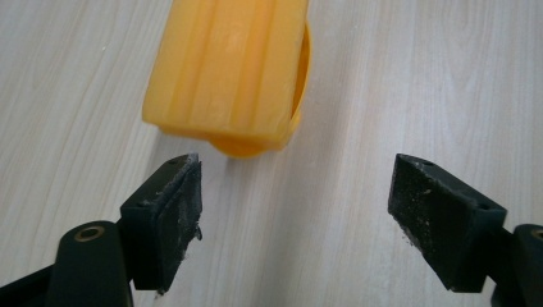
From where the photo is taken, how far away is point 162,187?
0.246 feet

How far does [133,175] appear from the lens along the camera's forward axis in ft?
0.71

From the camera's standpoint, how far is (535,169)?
190 millimetres

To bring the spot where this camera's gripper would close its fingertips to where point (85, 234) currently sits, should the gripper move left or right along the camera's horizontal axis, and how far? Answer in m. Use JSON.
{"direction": "left", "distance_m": 0.054}

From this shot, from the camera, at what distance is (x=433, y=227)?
7.9 centimetres

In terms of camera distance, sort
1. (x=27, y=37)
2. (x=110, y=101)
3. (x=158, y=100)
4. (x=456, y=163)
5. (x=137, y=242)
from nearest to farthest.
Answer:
(x=137, y=242) → (x=158, y=100) → (x=456, y=163) → (x=110, y=101) → (x=27, y=37)

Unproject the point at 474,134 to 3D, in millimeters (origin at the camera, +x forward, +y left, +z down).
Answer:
(200, -147, -14)

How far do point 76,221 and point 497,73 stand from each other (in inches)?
13.42

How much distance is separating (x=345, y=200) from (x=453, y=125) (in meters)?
0.10

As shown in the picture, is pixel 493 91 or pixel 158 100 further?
pixel 493 91

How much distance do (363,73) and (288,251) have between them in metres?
0.15

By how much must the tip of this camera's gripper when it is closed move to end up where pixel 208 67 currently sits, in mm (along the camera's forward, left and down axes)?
(20, 40, -49)

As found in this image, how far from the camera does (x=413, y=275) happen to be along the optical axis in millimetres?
182

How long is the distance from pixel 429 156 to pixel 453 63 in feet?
0.26

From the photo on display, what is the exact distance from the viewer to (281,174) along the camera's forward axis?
206 millimetres

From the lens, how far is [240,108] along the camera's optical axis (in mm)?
127

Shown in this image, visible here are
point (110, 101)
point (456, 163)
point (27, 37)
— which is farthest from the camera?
point (27, 37)

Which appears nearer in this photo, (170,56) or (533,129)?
(170,56)

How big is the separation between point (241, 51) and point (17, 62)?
0.25m

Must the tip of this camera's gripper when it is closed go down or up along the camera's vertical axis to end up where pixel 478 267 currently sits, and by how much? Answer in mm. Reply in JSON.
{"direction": "down", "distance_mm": 21}

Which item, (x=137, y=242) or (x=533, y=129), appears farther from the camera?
(x=533, y=129)

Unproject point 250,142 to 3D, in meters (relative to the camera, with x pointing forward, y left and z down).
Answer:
(0.134, 0.010, -0.005)

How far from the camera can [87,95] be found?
238 mm

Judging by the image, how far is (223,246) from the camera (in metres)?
0.20

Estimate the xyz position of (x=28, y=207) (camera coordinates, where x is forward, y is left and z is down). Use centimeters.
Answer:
(21.9, 19.3, 4.3)

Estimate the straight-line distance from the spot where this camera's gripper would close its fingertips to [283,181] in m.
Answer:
0.09

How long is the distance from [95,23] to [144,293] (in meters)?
0.24
